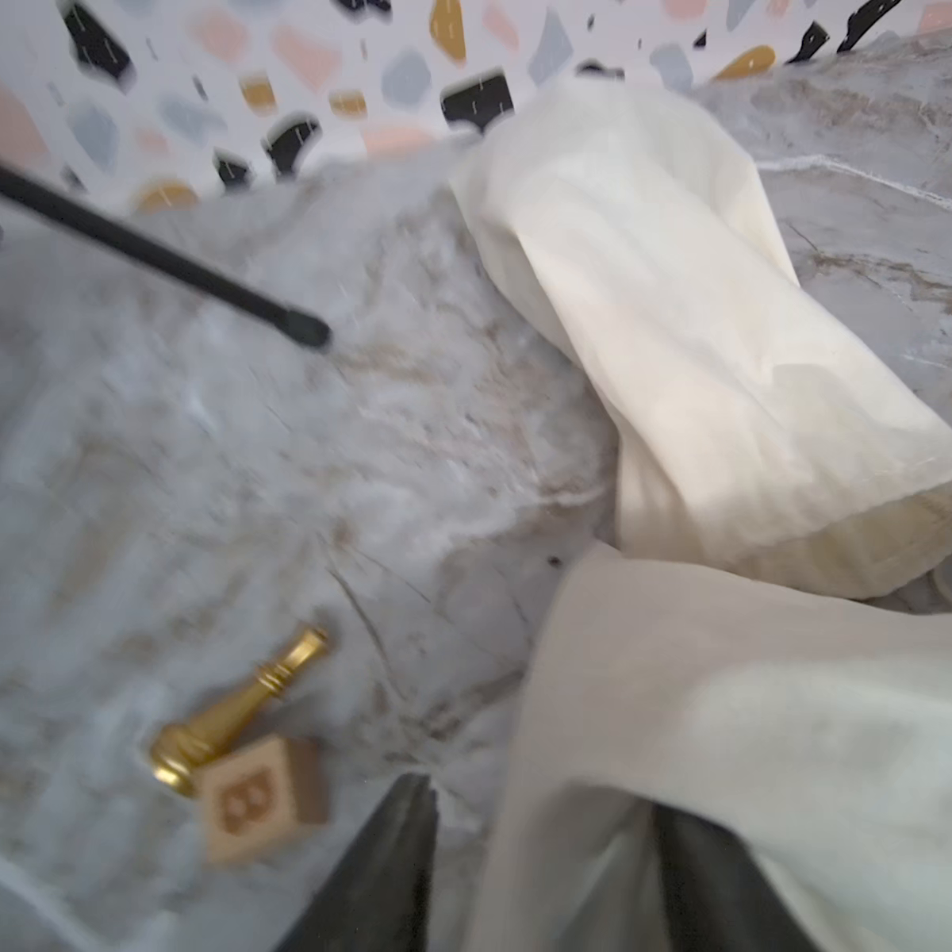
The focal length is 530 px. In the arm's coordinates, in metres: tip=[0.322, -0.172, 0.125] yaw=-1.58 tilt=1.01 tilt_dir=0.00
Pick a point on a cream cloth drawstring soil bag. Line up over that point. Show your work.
Cream cloth drawstring soil bag: at (798, 477)
Spot straight below the gripper: (553, 817)
Gap right in the image ≈ 0.097 m
Gap up in the image ≈ 0.107 m
Image right, in the arm's axes = (cos(yaw), sin(yaw)) = (cos(-1.58), sin(-1.58)) = (-0.009, -1.000)
Image up, in the arm's axes = (-sin(yaw), cos(yaw)) = (1.000, -0.009)
Move = gap right × image right + gap up × image up = 0.097 × (-0.009, -1.000) + 0.107 × (1.000, -0.009) = (0.106, -0.098) m
New position = tip + move = (0.322, -0.172) + (0.106, -0.098) = (0.428, -0.270) m
Length of the move = √(0.106² + (-0.098)²) = 0.144 m
Lined up before the move (within 0.02 m)? 0.144 ≥ 0.02, so no
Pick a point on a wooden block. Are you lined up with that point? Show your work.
Wooden block: at (264, 785)
Spot straight below the gripper: (553, 817)
Gap right in the image ≈ -0.099 m
Gap up in the image ≈ 0.008 m
Image right, in the arm's axes = (cos(yaw), sin(yaw)) = (cos(-1.58), sin(-1.58)) = (-0.009, -1.000)
Image up, in the arm's axes = (-sin(yaw), cos(yaw)) = (1.000, -0.009)
Move = gap right × image right + gap up × image up = -0.099 × (-0.009, -1.000) + 0.008 × (1.000, -0.009) = (0.009, 0.099) m
New position = tip + move = (0.322, -0.172) + (0.009, 0.099) = (0.331, -0.073) m
Length of the move = √(0.009² + 0.099²) = 0.099 m
Lined up (within 0.02 m)? 0.099 ≥ 0.02, so no
